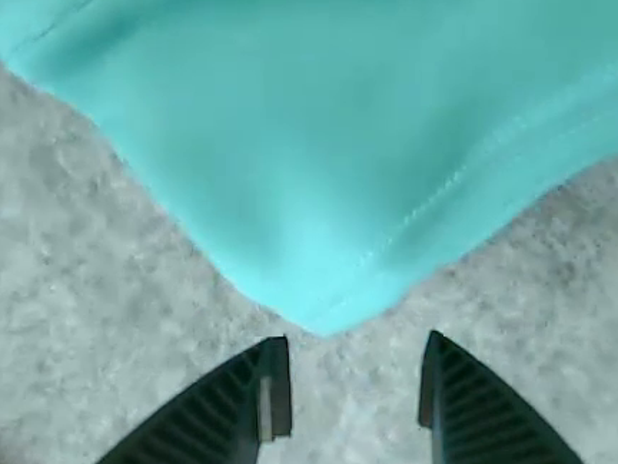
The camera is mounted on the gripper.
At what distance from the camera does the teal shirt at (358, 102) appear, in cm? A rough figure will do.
15 cm

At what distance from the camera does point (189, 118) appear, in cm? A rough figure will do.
15 cm

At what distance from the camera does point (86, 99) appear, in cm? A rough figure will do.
15 cm

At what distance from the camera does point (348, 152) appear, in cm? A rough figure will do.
15 cm

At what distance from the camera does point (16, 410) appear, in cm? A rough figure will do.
18 cm

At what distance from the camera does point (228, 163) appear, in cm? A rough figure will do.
15 cm

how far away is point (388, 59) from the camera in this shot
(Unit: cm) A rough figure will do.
14 cm

